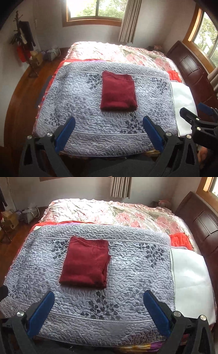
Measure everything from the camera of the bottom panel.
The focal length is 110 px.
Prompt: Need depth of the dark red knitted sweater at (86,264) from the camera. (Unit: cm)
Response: 55.2 centimeters

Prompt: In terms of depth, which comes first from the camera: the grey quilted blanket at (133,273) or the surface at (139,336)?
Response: The surface at (139,336)

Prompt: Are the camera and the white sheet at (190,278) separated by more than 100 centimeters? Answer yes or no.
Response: No

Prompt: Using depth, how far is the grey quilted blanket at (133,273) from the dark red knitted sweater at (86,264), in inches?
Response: 10.5 inches

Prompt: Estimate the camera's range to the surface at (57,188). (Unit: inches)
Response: 62.0 inches

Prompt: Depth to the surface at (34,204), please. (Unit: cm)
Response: 176.1 centimeters

